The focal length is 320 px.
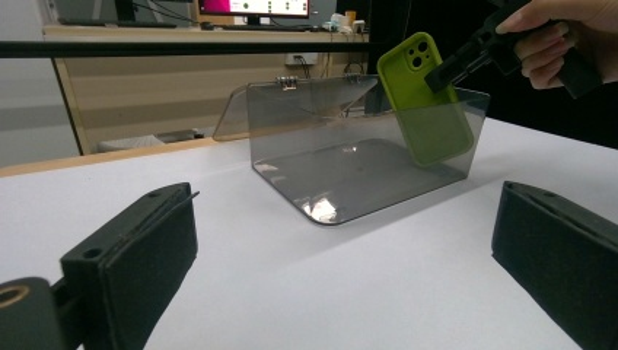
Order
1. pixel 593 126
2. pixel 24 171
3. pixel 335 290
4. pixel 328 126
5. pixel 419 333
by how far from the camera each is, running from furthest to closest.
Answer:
pixel 593 126
pixel 24 171
pixel 328 126
pixel 335 290
pixel 419 333

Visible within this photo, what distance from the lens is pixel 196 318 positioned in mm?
186

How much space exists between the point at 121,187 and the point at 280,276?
215 mm

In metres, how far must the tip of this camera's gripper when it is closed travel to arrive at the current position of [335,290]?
0.121

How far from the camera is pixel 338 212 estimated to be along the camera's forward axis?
275mm

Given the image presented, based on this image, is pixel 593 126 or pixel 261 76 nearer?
pixel 593 126

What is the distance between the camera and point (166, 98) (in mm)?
1334

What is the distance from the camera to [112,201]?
301 mm

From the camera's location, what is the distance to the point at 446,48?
1391 mm

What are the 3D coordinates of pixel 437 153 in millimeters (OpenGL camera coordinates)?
(132, 21, -321)

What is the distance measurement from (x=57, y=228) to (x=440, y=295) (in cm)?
30.4

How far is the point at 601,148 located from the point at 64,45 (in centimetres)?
122.1

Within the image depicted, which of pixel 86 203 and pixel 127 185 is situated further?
pixel 127 185

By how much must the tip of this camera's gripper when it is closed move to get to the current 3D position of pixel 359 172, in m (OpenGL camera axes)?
(0.032, 0.008, -0.155)

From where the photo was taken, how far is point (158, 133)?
1379 millimetres

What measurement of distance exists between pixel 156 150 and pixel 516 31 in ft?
1.559

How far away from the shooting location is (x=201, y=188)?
1.090 feet

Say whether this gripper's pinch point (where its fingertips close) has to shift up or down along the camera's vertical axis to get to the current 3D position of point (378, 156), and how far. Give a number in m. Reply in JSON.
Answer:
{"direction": "up", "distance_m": 0.022}

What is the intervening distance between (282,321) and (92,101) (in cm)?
135.1

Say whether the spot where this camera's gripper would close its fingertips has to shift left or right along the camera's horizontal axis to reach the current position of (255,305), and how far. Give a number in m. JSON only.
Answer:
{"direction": "left", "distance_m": 0.044}

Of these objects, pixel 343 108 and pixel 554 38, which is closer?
pixel 554 38

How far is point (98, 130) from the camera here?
125.0cm

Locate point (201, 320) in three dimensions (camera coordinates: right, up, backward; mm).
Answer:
(-63, -86, -186)

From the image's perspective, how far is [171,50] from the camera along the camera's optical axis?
0.994 meters

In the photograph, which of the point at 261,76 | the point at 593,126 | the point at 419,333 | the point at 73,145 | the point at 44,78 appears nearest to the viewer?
the point at 419,333

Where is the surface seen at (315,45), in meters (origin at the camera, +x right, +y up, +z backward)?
(0.027, 0.514, -1.261)

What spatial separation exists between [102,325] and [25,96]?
139.9 cm
